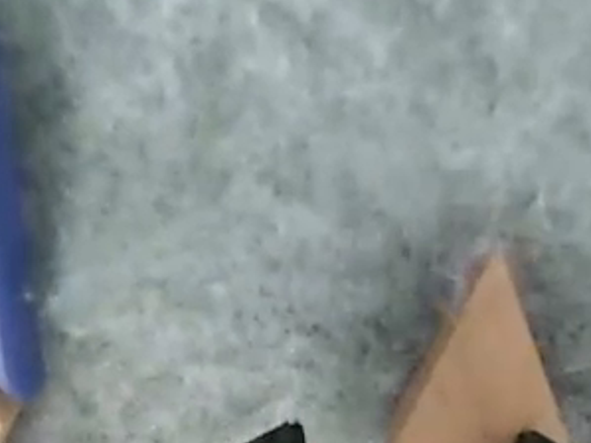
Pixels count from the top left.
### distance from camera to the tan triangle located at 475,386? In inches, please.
Around 4.5 inches.

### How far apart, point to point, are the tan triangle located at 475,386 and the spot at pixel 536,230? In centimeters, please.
Best guess: 2.2 centimeters.

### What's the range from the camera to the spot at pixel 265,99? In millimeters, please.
Close to 110 millimeters.

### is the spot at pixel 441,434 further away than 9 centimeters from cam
Yep.

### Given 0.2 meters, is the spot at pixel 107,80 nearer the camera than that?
Yep.

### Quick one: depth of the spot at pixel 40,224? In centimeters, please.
Its depth is about 11.7 centimeters.

